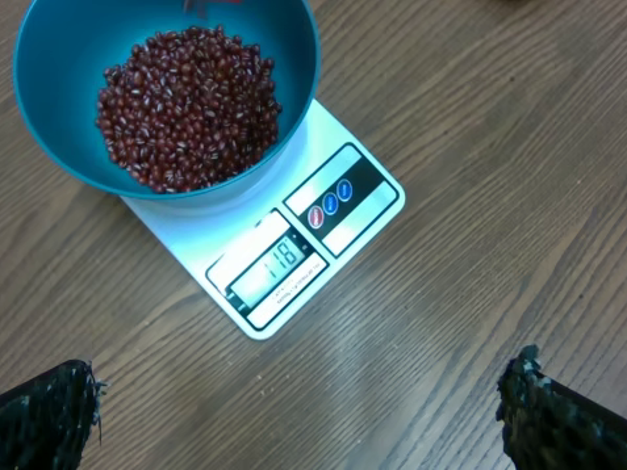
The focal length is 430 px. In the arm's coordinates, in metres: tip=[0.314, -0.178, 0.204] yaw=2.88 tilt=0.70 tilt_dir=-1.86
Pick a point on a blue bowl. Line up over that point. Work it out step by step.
Blue bowl: at (79, 30)
Where the gripper would land: (294, 354)
Error right in the image ~ -0.139 m
Error up in the image ~ 0.197 m
Image right, in the arm's axes = (cos(yaw), sin(yaw)) = (cos(2.88), sin(2.88)) = (-0.966, 0.259)
Image up, in the arm's axes = (-sin(yaw), cos(yaw)) = (-0.259, -0.966)
Move = error right * image right + error up * image up = -0.139 * (-0.966, 0.259) + 0.197 * (-0.259, -0.966) = (0.083, -0.226) m
Goal = tip + move = (0.314, -0.178) + (0.083, -0.226) = (0.397, -0.404) m
Distance to move = sqrt(0.083**2 + (-0.226)**2) = 0.241 m
Lined up to begin with (within 0.02 m)? 0.241 >= 0.02, so no
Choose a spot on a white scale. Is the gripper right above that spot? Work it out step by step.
White scale: at (263, 246)
Where the gripper would land: (294, 354)
Error right in the image ~ -0.023 m
Error up in the image ~ 0.073 m
Image right, in the arm's axes = (cos(yaw), sin(yaw)) = (cos(2.88), sin(2.88)) = (-0.966, 0.259)
Image up, in the arm's axes = (-sin(yaw), cos(yaw)) = (-0.259, -0.966)
Move = error right * image right + error up * image up = -0.023 * (-0.966, 0.259) + 0.073 * (-0.259, -0.966) = (0.003, -0.076) m
Goal = tip + move = (0.314, -0.178) + (0.003, -0.076) = (0.317, -0.254) m
Distance to move = sqrt(0.003**2 + (-0.076)**2) = 0.076 m
Lined up (within 0.02 m)? 0.076 >= 0.02, so no
